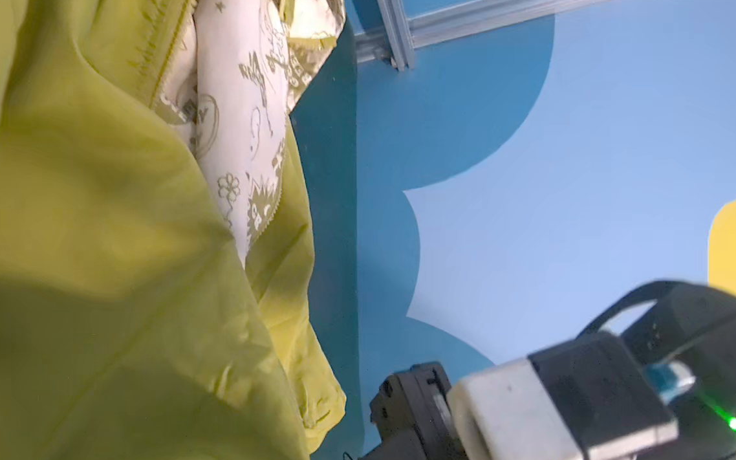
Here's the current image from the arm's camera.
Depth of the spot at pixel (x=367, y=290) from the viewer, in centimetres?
It's roughly 78.2 cm from the lens.
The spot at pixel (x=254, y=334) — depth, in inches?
Its depth is about 7.2 in.
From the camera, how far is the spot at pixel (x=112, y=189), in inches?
The depth is 7.4 in.
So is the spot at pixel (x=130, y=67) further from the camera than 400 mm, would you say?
no
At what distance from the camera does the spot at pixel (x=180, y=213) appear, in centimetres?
The spot at pixel (x=180, y=213) sits about 19.9 cm away.
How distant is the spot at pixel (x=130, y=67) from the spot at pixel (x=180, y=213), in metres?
Roughly 0.069 m.
